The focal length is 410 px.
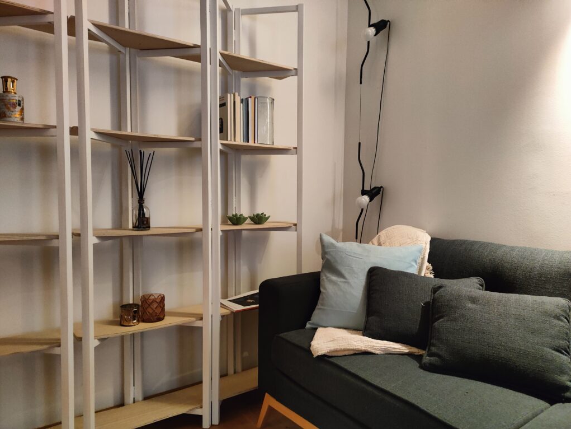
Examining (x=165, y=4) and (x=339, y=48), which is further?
(x=339, y=48)

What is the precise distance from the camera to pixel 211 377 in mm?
2032

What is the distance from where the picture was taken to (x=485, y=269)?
5.70ft

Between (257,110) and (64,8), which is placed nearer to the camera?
(64,8)

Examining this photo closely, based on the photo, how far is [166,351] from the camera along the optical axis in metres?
2.23

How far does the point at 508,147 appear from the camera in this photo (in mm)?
1958

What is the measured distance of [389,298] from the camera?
1.69m

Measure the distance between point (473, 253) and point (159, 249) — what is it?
154 cm

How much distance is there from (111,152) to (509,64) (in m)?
1.94

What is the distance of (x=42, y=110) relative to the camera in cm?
183

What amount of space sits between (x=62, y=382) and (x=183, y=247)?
0.87 metres

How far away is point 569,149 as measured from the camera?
1.75 metres

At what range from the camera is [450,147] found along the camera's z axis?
7.25 feet

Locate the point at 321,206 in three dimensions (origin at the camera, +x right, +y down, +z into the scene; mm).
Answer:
(246, -56, 2853)

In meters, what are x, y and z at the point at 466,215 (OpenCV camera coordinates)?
(0.93, 0.00, 2.14)

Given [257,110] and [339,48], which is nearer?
[257,110]

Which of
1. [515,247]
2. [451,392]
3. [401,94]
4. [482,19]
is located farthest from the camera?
[401,94]

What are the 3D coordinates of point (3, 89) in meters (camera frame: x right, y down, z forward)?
(-1.09, -0.48, 1.61)

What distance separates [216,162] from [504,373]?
143 centimetres

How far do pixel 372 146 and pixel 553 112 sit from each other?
108 cm

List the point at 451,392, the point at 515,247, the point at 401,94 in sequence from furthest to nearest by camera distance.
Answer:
1. the point at 401,94
2. the point at 515,247
3. the point at 451,392

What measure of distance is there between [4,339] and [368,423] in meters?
1.51

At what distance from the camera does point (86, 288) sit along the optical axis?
5.37ft
